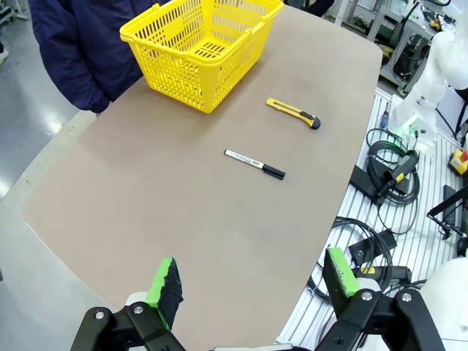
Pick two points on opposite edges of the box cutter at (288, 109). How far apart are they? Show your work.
True size ≈ 14.8 cm
Endpoints: (267, 99), (320, 126)
Size in the image = sqrt((320 - 267)^2 + (126 - 99)^2) = 59 px
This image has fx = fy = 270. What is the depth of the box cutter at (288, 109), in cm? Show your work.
Depth = focal length * true size / size in the image = 270 * 14.8 / 59 = 67.7 cm
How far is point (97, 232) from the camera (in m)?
0.466
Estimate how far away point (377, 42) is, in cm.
220.0
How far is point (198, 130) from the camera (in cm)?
59.0
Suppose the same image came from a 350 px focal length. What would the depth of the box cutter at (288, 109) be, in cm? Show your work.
Depth = focal length * true size / size in the image = 350 * 14.8 / 59 = 87.8 cm
